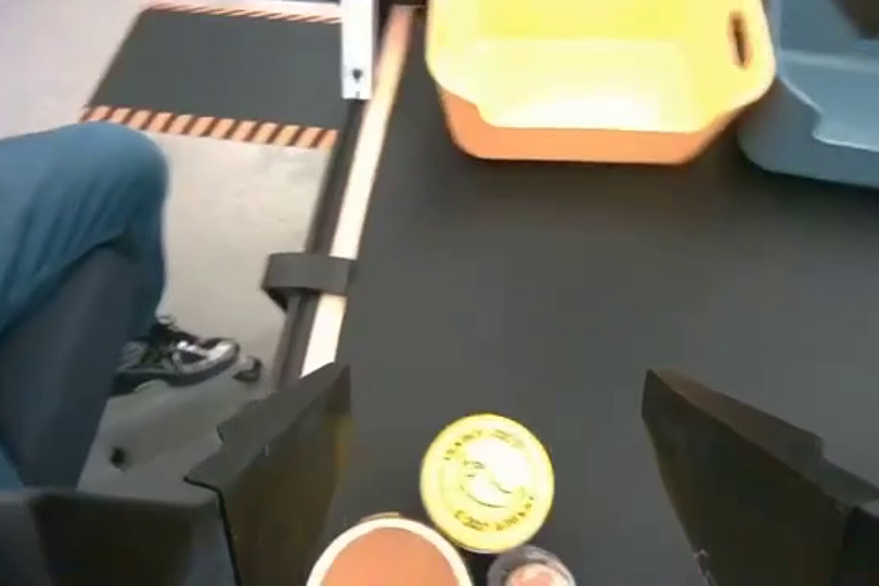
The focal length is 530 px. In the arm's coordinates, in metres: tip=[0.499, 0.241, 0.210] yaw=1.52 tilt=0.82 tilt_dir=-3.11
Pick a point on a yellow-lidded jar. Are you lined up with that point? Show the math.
Yellow-lidded jar: pixel (487, 477)
Spot straight below the gripper: (504, 459)
Gap right in the image: about -0.007 m
Gap up in the image: about -0.006 m
Image right, in the arm's axes = (cos(yaw), sin(yaw)) = (cos(1.52), sin(1.52)) = (0.051, 0.999)
Image up, in the arm's axes = (-sin(yaw), cos(yaw)) = (-0.999, 0.051)
Move = gap right * image right + gap up * image up = -0.007 * (0.051, 0.999) + (-0.006) * (-0.999, 0.051) = (0.006, -0.007) m
New position = tip + move = (0.499, 0.241) + (0.006, -0.007) = (0.505, 0.234) m
Length of the move = sqrt(0.006^2 + (-0.007)^2) = 0.009 m
Lined up (within 0.02 m)? 0.009 < 0.02, so yes
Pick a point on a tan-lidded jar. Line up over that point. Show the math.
Tan-lidded jar: pixel (394, 559)
Spot straight below the gripper: (504, 459)
Gap right in the image: about -0.040 m
Gap up in the image: about -0.034 m
Image right, in the arm's axes = (cos(yaw), sin(yaw)) = (cos(1.52), sin(1.52)) = (0.051, 0.999)
Image up, in the arm's axes = (-sin(yaw), cos(yaw)) = (-0.999, 0.051)
Move = gap right * image right + gap up * image up = -0.040 * (0.051, 0.999) + (-0.034) * (-0.999, 0.051) = (0.032, -0.042) m
New position = tip + move = (0.499, 0.241) + (0.032, -0.042) = (0.531, 0.199) m
Length of the move = sqrt(0.032^2 + (-0.042)^2) = 0.053 m
Lined up already (within 0.02 m)? 0.053 >= 0.02, so no
